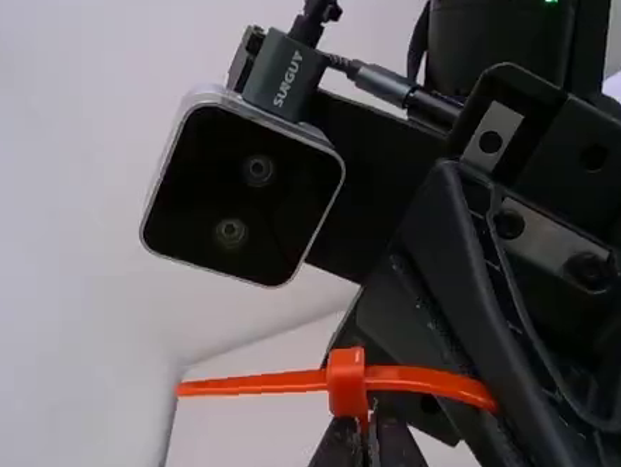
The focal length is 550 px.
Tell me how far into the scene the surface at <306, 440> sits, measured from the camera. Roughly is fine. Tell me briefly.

It's roughly 0.73 metres from the lens.

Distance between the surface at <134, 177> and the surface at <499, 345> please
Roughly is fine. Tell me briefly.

roughly 0.85 metres

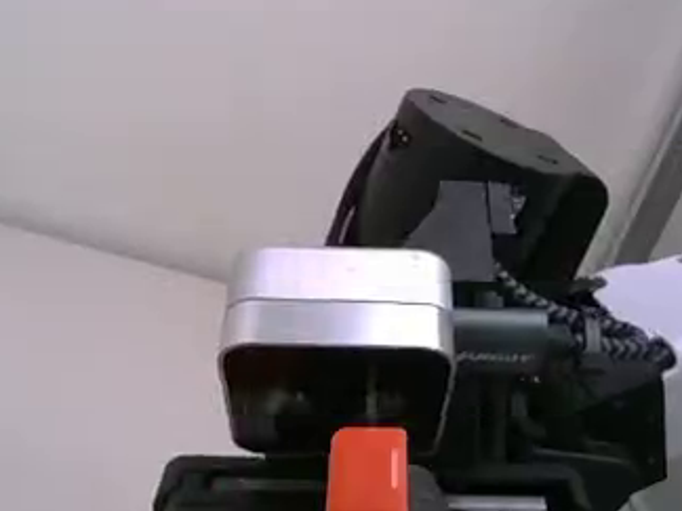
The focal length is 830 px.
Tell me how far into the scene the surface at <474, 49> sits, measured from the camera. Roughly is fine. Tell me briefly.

It's roughly 0.89 metres from the lens.

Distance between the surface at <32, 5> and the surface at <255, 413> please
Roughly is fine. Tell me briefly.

roughly 0.84 metres

